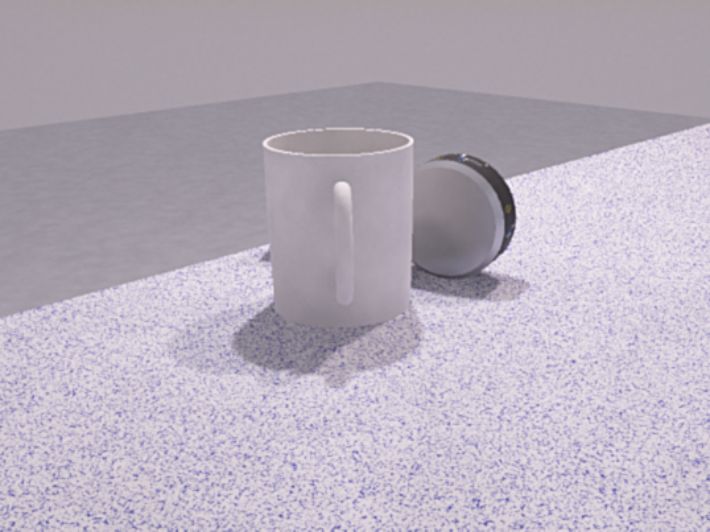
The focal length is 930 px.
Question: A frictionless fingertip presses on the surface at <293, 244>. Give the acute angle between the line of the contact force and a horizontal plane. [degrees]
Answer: 1 deg

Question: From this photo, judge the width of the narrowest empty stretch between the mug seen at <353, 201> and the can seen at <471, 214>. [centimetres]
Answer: 2.2 cm

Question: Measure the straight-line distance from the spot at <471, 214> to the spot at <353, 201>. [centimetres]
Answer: 11.3 cm

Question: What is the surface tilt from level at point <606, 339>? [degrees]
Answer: 0 deg

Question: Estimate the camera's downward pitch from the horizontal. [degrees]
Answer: 18 deg

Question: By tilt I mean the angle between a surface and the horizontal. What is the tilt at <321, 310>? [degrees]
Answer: 88 deg

